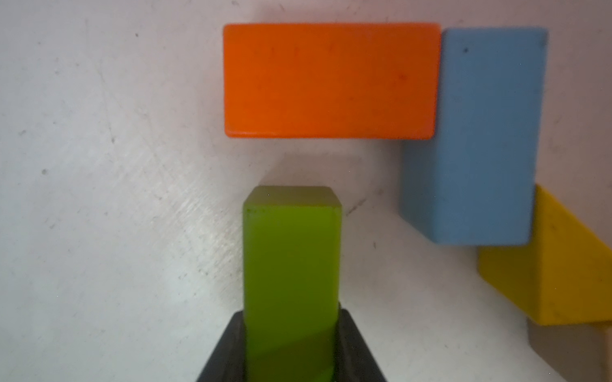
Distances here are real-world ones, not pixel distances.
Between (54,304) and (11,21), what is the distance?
110mm

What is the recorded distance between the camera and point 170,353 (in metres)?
0.125

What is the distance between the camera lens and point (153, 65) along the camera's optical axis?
99 mm

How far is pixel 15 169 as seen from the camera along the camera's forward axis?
106 millimetres

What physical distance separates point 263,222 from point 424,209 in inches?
2.05

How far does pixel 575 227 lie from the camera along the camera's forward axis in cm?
8.6

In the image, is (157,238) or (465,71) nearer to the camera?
(465,71)

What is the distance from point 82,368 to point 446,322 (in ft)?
0.535

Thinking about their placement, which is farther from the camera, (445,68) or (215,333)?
(215,333)

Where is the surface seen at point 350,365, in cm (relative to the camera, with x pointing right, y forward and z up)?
(1.1, 7.5, -4.2)

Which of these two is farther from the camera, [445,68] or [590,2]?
[590,2]

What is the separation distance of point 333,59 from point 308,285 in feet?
0.203

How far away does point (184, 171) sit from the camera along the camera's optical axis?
108 millimetres

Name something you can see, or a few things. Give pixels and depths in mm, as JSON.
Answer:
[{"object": "orange brick", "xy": [330, 80], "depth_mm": 77}, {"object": "green brick", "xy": [290, 256], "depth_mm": 82}]

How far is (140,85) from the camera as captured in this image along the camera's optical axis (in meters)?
0.100

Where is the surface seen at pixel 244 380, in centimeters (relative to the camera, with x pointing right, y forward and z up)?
(-1.5, 6.6, -4.1)

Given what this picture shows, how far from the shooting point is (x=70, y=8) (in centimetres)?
9.4

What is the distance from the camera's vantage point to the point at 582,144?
0.355 feet
